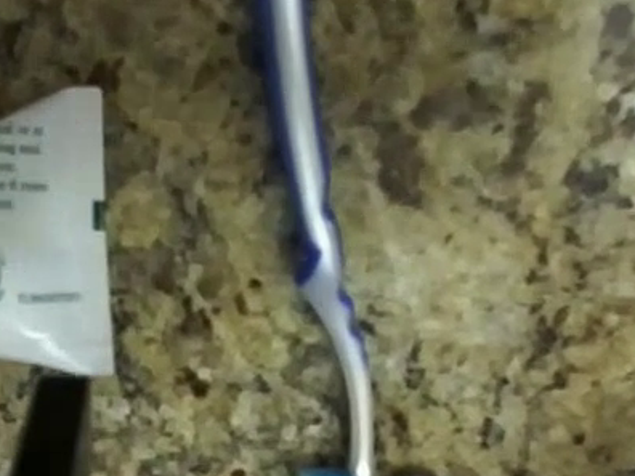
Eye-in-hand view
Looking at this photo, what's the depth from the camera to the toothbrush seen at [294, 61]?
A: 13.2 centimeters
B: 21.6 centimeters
B
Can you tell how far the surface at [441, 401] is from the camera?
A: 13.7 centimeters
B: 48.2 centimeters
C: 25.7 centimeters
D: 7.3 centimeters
C
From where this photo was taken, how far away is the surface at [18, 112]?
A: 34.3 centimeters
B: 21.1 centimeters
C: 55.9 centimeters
B
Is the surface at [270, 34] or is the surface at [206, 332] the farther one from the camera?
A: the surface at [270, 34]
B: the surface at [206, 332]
B
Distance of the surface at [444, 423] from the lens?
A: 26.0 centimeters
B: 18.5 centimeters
A
